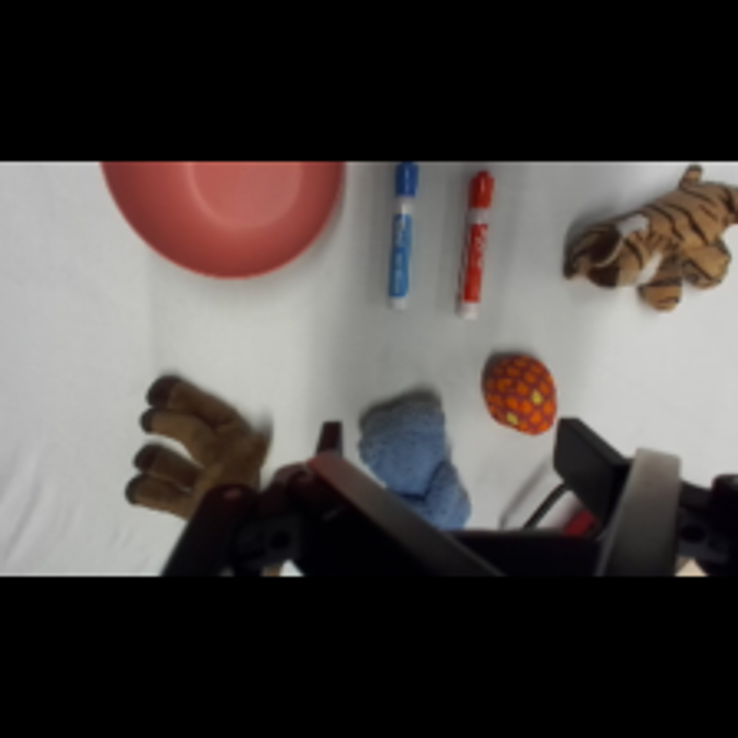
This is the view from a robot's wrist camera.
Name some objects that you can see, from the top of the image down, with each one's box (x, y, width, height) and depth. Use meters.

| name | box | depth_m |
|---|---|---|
| red bowl | [102, 161, 244, 119] | 0.343 |
| blue marker | [389, 161, 29, 149] | 0.325 |
| brown plush toy | [567, 165, 171, 145] | 0.299 |
| red marker | [458, 171, 36, 149] | 0.328 |
| orange spotted ball | [484, 356, 73, 79] | 0.337 |
| brown plush toy | [125, 379, 142, 142] | 0.354 |
| blue plush toy | [359, 395, 112, 135] | 0.348 |

